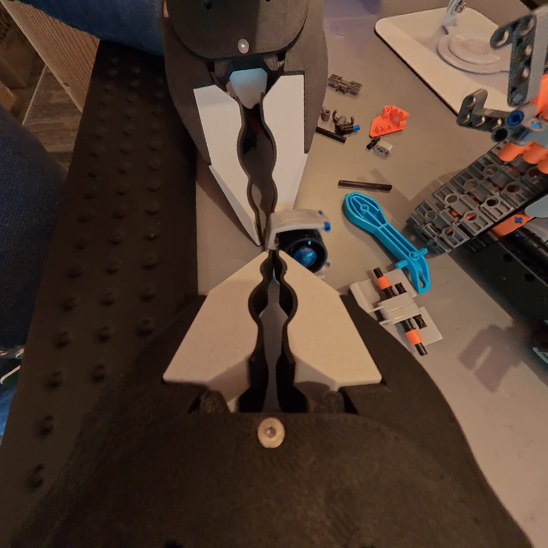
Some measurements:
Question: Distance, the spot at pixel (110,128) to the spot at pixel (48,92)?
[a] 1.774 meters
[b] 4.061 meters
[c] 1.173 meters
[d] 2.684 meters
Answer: d

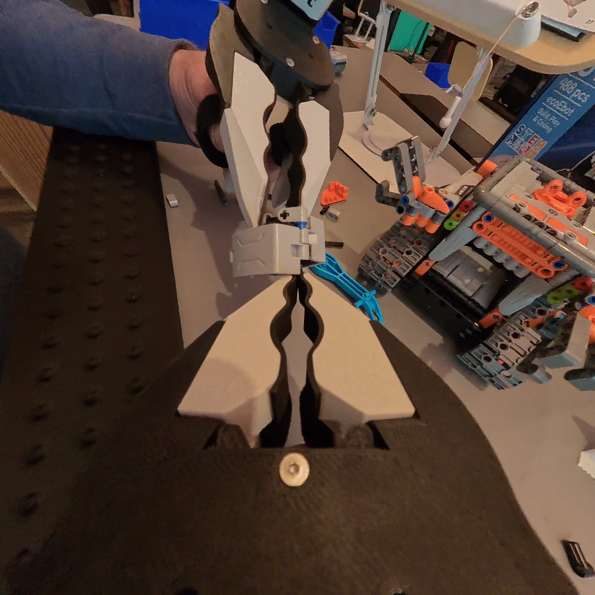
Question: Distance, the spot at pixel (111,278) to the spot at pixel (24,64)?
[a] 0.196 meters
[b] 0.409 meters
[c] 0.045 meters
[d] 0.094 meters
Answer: a

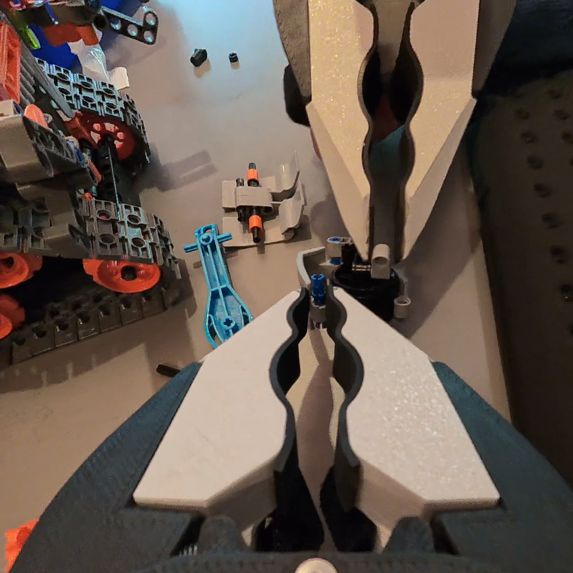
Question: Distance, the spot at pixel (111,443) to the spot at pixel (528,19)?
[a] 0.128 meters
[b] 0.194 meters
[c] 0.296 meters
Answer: c

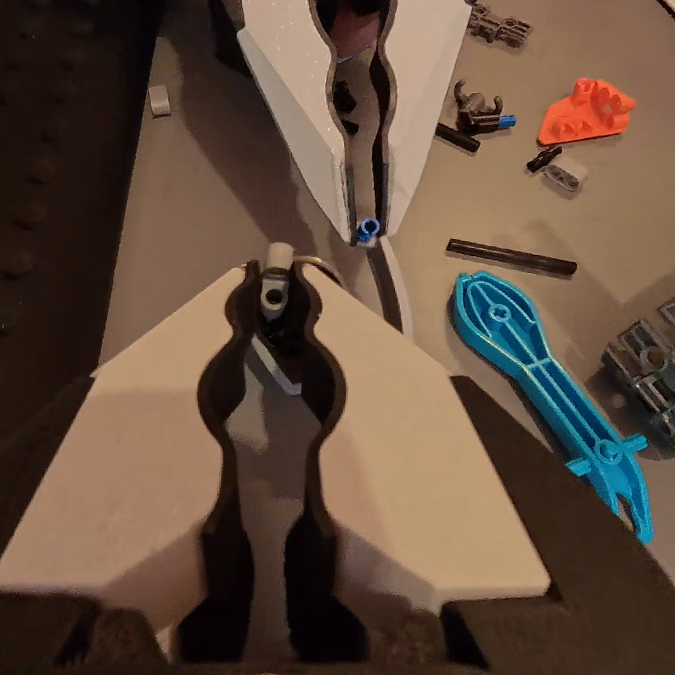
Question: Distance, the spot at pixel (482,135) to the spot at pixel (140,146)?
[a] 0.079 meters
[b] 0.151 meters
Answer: b

